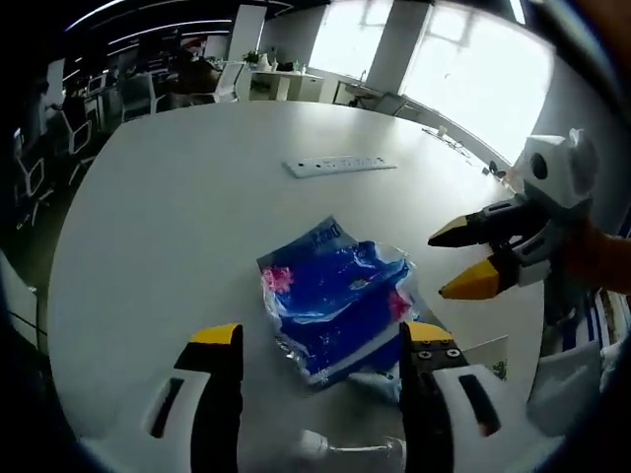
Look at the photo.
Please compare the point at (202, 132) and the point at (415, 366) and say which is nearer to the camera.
point at (415, 366)
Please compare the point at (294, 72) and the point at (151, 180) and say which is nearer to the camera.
point at (151, 180)
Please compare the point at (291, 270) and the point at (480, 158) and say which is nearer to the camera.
point at (291, 270)
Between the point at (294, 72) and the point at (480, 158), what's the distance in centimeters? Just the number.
292.9
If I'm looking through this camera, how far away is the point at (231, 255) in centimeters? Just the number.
20.6
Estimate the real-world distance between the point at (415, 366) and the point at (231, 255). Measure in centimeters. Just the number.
19.6
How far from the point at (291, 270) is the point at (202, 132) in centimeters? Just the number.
43.5
